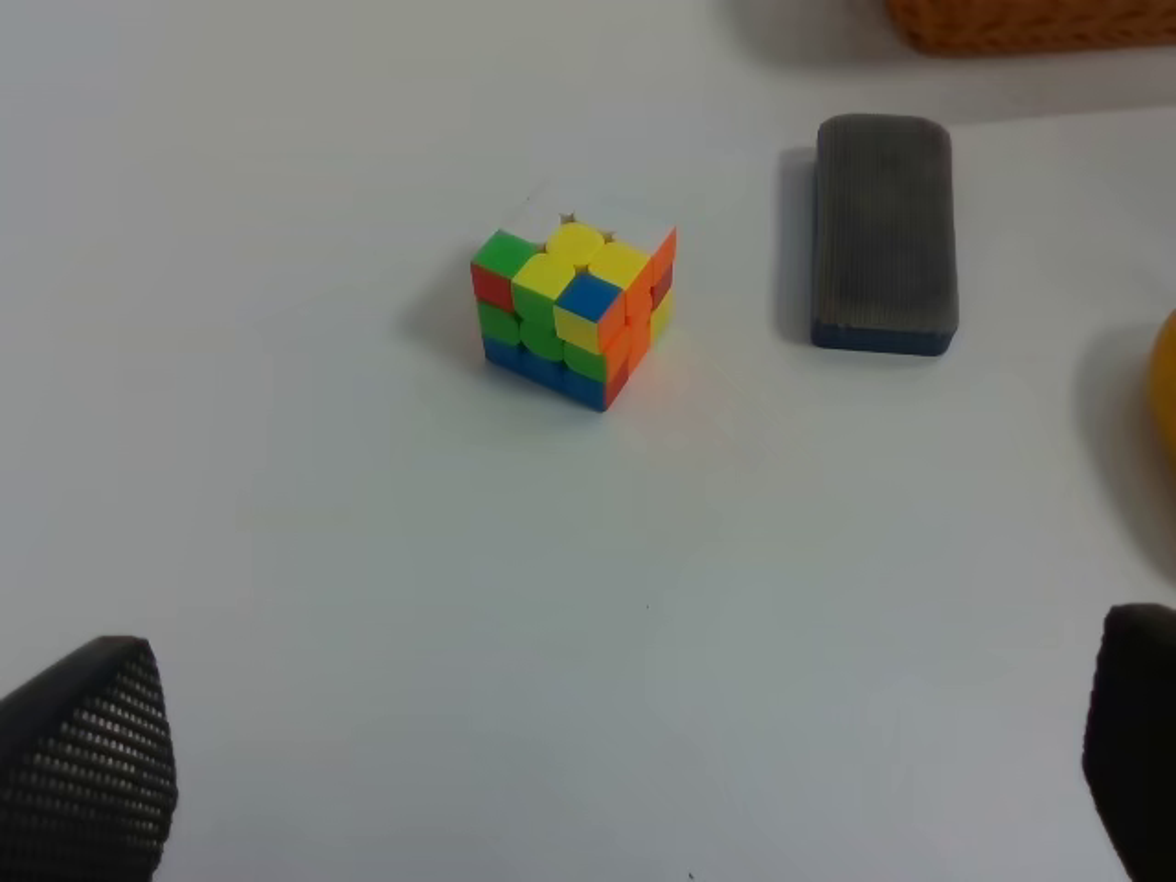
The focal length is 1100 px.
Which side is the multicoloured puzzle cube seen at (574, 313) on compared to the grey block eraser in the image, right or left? left
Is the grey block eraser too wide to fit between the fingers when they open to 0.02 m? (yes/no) Yes
